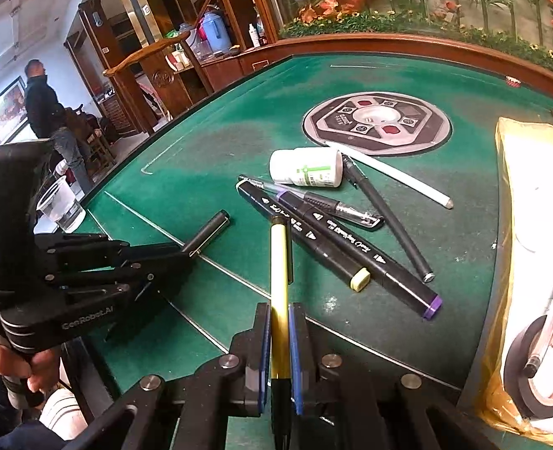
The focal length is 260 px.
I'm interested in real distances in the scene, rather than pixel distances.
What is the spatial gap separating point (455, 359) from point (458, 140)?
236 millimetres

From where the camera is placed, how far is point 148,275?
6.30 inches

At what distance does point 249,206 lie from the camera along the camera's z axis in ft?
0.756

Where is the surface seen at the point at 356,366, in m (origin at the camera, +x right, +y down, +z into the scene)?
(0.026, 0.046, 0.072)

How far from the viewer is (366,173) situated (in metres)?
0.220

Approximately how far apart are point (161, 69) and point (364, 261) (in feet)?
4.162

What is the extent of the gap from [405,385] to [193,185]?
280mm

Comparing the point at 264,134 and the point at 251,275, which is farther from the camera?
the point at 264,134

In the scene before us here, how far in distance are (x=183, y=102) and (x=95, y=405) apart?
4.159ft

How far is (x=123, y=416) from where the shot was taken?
46 mm

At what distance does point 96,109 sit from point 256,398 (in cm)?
496.7

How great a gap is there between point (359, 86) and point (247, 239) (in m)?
0.352

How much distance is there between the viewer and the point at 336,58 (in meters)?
0.572

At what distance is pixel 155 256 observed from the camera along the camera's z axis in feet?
0.577

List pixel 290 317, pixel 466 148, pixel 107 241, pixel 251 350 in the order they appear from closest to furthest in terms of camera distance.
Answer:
pixel 251 350
pixel 290 317
pixel 107 241
pixel 466 148

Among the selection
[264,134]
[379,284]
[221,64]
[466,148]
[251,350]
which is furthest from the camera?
[221,64]

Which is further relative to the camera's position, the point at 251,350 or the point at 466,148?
the point at 466,148

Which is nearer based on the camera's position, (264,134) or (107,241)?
(107,241)

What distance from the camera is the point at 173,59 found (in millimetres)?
1683

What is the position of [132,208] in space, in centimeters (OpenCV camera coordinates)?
(-18.8, -2.4, 29.8)

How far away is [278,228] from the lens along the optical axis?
0.486 ft

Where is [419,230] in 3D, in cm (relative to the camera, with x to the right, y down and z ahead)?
(10.3, 0.2, 16.5)

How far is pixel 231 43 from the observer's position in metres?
1.439
